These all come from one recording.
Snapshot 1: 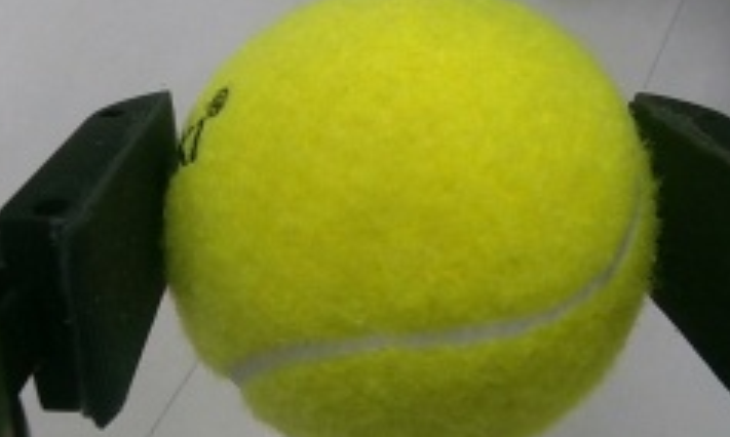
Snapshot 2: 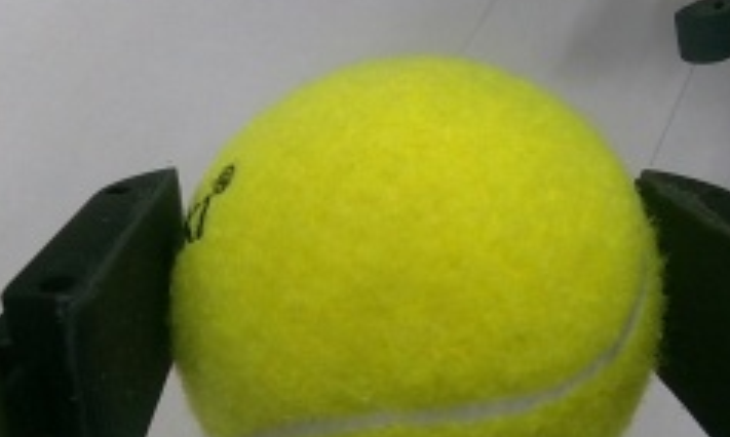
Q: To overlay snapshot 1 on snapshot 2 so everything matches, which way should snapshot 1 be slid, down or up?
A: Down
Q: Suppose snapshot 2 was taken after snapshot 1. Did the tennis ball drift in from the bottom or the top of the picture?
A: The top
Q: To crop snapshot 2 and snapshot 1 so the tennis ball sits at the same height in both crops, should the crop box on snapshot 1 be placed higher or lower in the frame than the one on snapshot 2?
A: Higher
